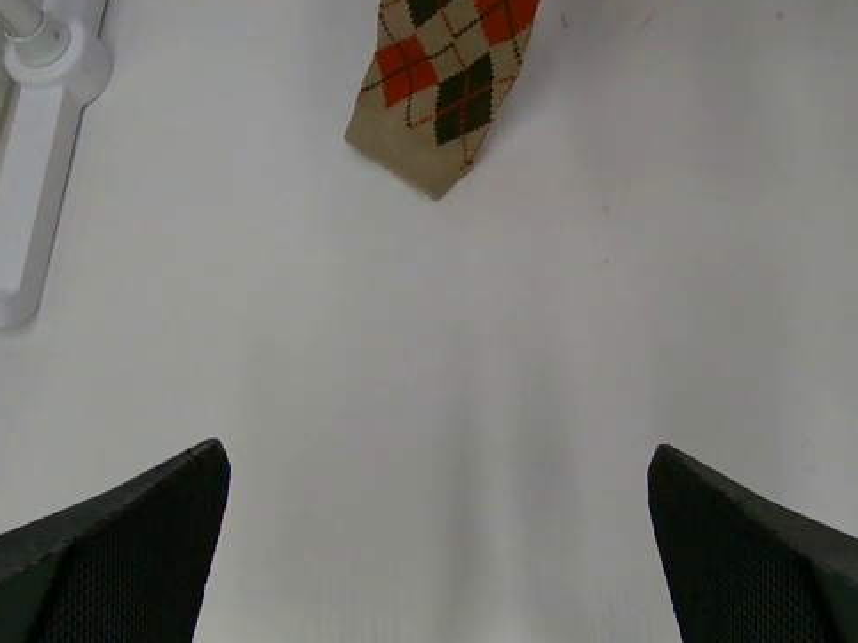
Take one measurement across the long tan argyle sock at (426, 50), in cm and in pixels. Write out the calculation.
True size ≈ 7.1 cm
Opposite edges: (377, 34), (513, 80)
Apparent size = √((513 - 377)² + (80 - 34)²) = 144 px
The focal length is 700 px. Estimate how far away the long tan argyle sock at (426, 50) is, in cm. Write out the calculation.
Distance from the camera = focal length · true size / apparent size = 700 · 7.1 / 144 = 34.5 cm
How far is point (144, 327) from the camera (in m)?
0.39
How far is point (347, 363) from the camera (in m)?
0.36
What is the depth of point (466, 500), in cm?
32.2
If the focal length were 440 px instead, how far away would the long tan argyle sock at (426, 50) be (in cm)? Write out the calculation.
Distance from the camera = focal length · true size / apparent size = 440 · 7.1 / 144 = 21.7 cm
